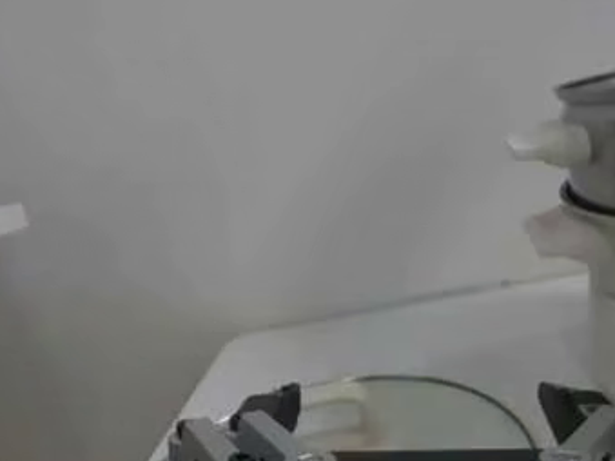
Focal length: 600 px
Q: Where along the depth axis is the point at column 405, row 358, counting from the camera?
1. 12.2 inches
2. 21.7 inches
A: 2
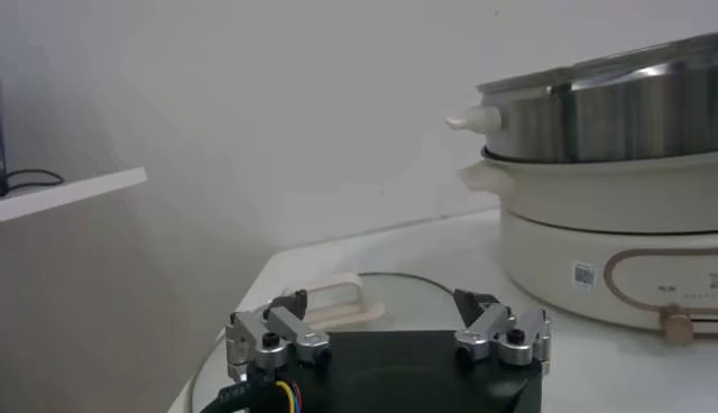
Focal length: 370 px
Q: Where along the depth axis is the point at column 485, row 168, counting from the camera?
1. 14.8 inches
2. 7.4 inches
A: 1
